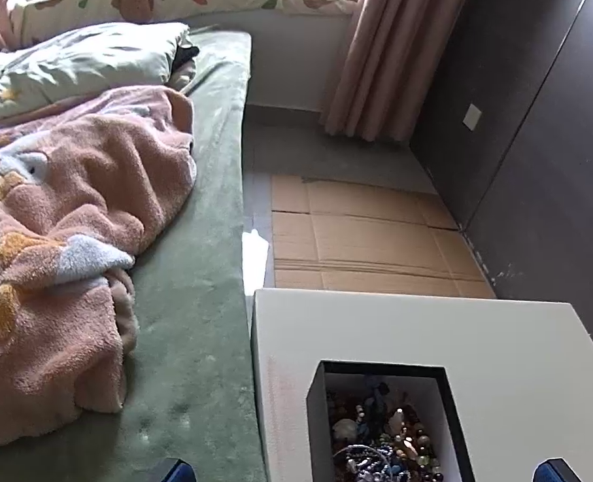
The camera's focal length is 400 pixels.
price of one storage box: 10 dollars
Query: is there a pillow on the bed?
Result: yes, there is
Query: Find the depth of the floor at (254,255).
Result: approximately 1120 mm
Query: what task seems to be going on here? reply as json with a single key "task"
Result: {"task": "picking up or sorting beaded jewelry from a box"}
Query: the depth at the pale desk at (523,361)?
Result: approximately 382 mm
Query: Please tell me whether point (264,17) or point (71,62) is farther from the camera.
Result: point (264,17)
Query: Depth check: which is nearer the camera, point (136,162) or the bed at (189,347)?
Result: the bed at (189,347)
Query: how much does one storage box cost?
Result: one storage box costs 10 dollars.
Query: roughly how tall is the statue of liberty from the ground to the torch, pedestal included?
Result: it's about 93 meters tall, or roughly 305 feet.
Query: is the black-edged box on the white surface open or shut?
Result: it's open
